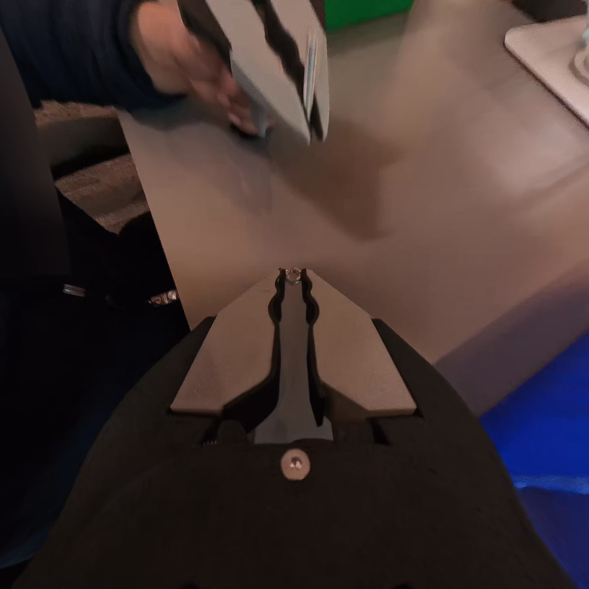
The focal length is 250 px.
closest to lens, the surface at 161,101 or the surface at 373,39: surface at 161,101
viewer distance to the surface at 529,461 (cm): 10.2
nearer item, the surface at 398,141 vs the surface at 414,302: surface at 414,302
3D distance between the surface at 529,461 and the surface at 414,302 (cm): 12.0
